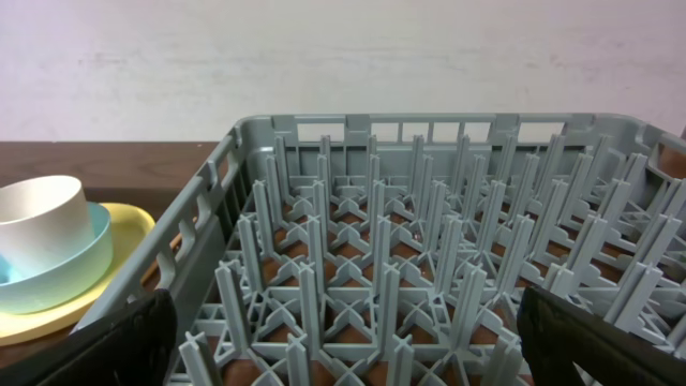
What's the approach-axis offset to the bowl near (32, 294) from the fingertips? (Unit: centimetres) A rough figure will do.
Roughly 15 centimetres.
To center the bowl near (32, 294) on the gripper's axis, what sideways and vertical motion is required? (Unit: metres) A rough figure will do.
The gripper should go 0.25 metres to the left and 0.12 metres down.
